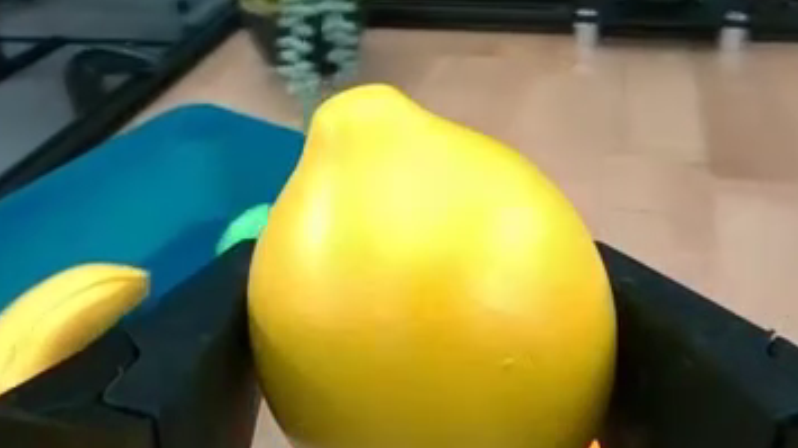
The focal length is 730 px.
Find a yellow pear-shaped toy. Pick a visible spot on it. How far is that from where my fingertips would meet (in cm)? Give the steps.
Where the fingertips would meet: pixel (413, 279), depth ≈ 11.0 cm
Yellow pear-shaped toy: pixel (432, 302), depth ≈ 6.5 cm
Ahead = object depth - fingertip depth = 6.5 - 11.0 = -4.5 cm
Right of the fingertips ≈ -0.2 cm
Down from the fingertips ≈ -0.6 cm
Straight-line distance = √(ahead² + right² + down²) = √((-4.5)² + (-0.2)² + (-0.6)²) = 4.5 cm
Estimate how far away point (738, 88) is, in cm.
48.8
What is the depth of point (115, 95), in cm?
52.5
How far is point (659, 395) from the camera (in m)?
0.078
